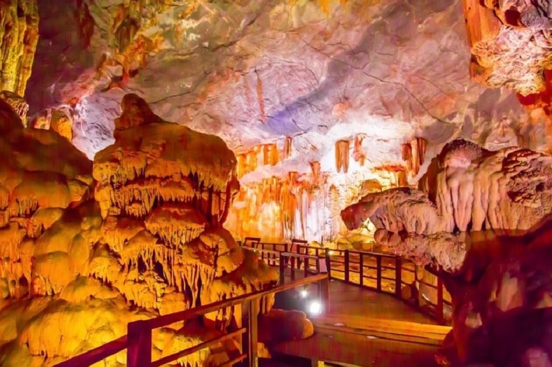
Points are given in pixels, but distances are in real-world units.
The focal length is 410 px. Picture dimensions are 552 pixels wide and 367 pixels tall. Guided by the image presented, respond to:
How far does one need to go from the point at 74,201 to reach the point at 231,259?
2.82 m

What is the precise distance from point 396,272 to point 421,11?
5242mm

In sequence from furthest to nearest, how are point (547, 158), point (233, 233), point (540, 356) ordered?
point (233, 233) → point (547, 158) → point (540, 356)

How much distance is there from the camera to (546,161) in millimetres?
3144

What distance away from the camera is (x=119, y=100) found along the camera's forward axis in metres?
12.2

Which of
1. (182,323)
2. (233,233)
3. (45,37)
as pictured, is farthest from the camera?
(233,233)

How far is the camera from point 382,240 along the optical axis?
3.87m

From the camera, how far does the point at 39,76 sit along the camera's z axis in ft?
37.5

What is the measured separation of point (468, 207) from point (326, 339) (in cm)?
299

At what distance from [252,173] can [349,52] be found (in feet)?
28.3

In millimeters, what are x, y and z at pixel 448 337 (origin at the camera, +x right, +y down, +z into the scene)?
(1671, 1493, 4016)

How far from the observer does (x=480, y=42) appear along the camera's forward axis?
4850 millimetres

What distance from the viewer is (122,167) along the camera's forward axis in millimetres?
5833

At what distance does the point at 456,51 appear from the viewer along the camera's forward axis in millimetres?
9054

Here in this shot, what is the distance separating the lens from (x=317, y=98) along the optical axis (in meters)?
11.5

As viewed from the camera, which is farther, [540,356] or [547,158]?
[547,158]

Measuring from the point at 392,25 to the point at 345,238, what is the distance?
11417 millimetres

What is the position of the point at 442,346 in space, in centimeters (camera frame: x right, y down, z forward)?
(163, 160, 405)

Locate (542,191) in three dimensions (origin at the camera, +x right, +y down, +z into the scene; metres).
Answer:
(2.03, 0.06, 3.15)

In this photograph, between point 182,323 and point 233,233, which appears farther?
point 233,233

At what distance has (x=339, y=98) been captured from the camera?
1132 cm

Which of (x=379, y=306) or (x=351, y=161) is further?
(x=351, y=161)

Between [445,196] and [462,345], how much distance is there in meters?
1.20
